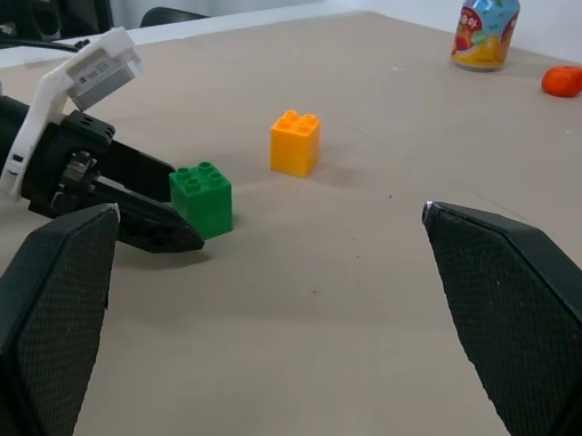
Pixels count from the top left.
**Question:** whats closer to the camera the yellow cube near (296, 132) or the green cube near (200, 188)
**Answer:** the green cube

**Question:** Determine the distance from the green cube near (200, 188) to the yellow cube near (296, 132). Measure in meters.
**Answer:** around 0.097 m

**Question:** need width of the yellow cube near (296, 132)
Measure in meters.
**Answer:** around 0.037 m

